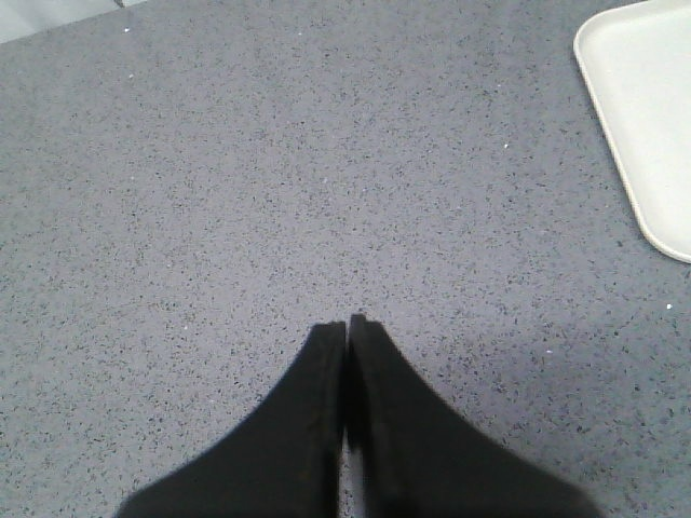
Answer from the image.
depth from camera for the point at <348, 367>
around 11.4 cm
Report the depth value at the point at <560, 427>.
around 30.9 cm
What's the distance to the point at <611, 442> from the camera position?
around 29.9 cm
